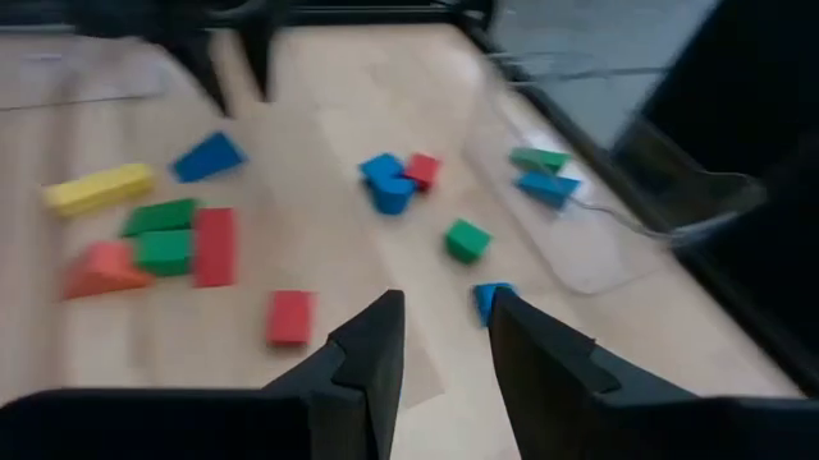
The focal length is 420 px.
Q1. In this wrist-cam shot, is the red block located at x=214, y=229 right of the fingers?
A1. No

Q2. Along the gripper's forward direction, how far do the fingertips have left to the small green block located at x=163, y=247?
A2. 19.7 cm forward.

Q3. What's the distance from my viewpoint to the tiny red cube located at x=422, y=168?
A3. Close to 43.1 cm.

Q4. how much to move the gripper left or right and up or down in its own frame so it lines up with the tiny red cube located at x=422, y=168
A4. You'd move 0.2 cm left and 3.4 cm down.

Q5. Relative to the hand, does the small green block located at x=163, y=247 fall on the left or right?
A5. Left for the small green block located at x=163, y=247.

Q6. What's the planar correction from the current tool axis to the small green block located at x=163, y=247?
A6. You'd move 20.4 cm left and 6.7 cm down.

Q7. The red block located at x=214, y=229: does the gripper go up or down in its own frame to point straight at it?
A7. It's down in the gripper's frame.

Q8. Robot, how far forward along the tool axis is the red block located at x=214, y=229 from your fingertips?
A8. Around 21.7 cm forward.

